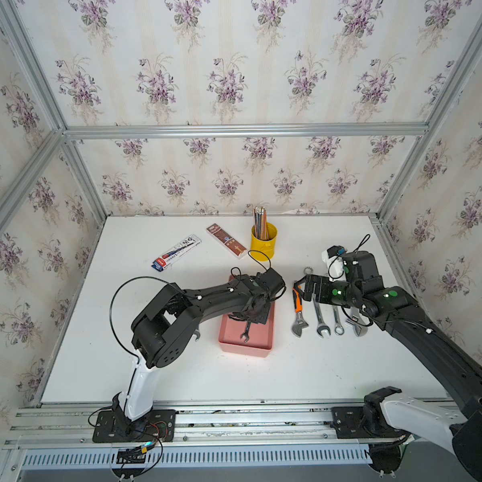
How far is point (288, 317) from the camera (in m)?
0.943
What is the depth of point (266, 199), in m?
1.220
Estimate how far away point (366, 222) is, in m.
1.228
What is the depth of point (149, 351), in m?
0.524
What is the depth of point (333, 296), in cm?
70.1
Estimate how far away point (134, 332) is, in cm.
54.5
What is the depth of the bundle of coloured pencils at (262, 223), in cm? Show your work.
Physical size ≈ 11.6 cm
Edges: (261, 207), (262, 239)
Apparent size = √((262 − 261)² + (239 − 207)²) = 32 px
Focal length ≈ 290 px
Distance = focal length × physical size / apparent size = 290 × 11.6 / 32 = 105.1 cm
